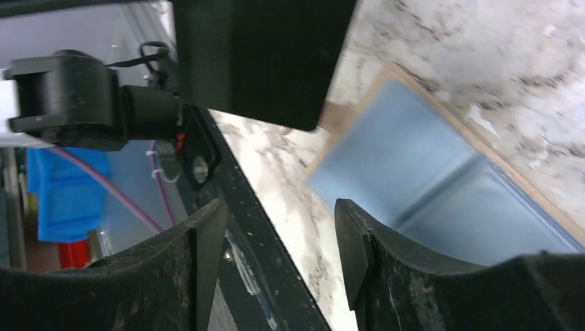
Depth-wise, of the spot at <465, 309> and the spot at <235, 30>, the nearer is the spot at <465, 309>.
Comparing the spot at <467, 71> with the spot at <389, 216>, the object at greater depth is the spot at <389, 216>.
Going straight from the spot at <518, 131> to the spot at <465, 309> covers 128 mm.
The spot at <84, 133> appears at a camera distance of 277 mm.
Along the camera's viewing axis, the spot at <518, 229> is 136 mm out.
